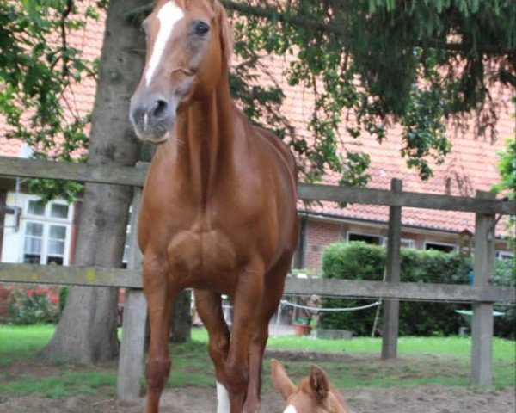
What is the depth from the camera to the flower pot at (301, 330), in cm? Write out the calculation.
Edges: (294, 329), (310, 329)
Real span across the line of sight ≈ 38.4 cm
Span in the image = 310 − 294 = 16 px
Focal length ≈ 880 px
Depth = focal length × real span ÷ span in the image = 880 × 38.4 ÷ 16 = 2112.0 cm
